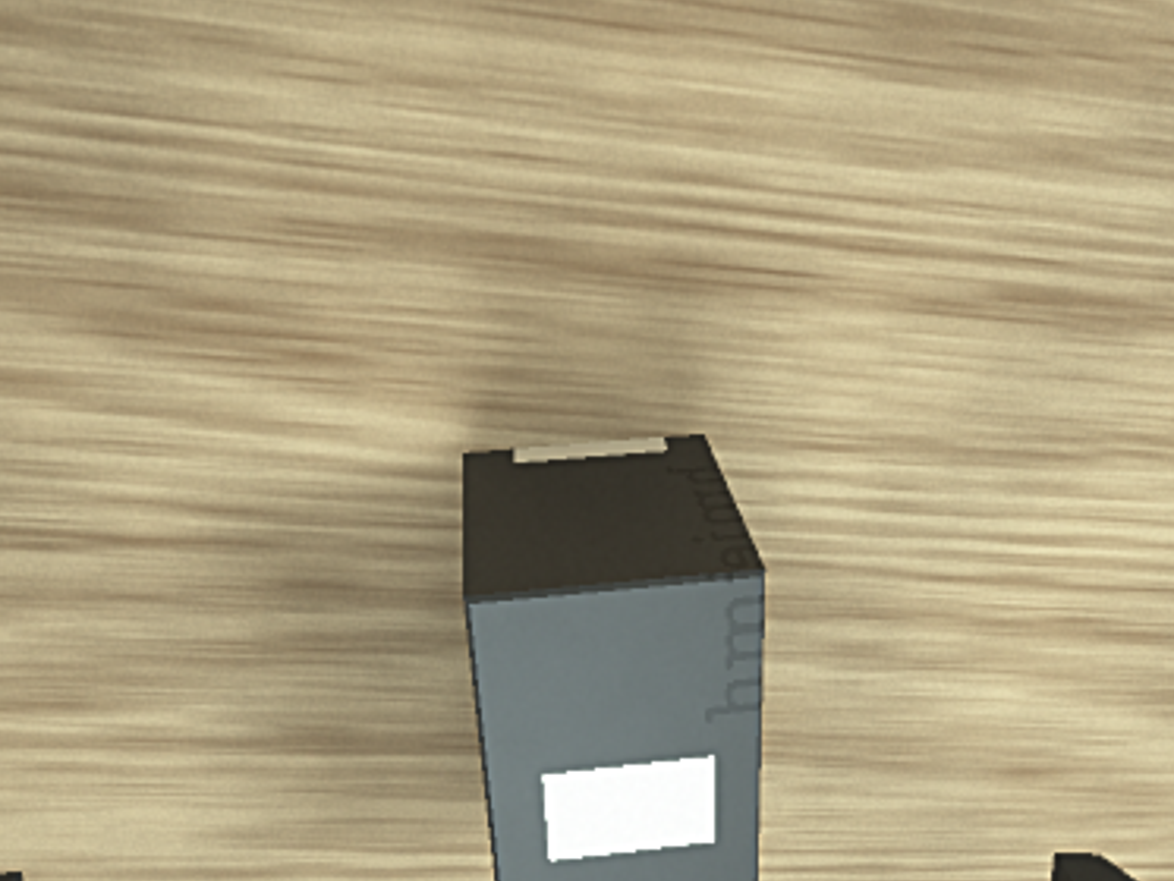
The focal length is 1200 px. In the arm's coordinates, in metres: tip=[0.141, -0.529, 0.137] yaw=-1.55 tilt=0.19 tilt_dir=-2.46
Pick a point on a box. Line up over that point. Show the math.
Box: at (615, 706)
Spot straight below the gripper: (522, 638)
Gap right in the picture ≈ 0.013 m
Gap up in the picture ≈ -0.012 m
Picture right, in the arm's axes = (cos(yaw), sin(yaw)) = (cos(-1.55), sin(-1.55)) = (0.021, -1.000)
Picture up, in the arm's axes = (-sin(yaw), cos(yaw)) = (1.000, 0.021)
Move = gap right × picture right + gap up × picture up = 0.013 × (0.021, -1.000) + (-0.012) × (1.000, 0.021) = (-0.012, -0.013) m
Goal = tip + move = (0.141, -0.529) + (-0.012, -0.013) = (0.129, -0.542) m
Length of the move = √((-0.012)² + (-0.013)²) = 0.018 m
Lined up before moving (within 0.02 m)? 0.018 < 0.02, so yes
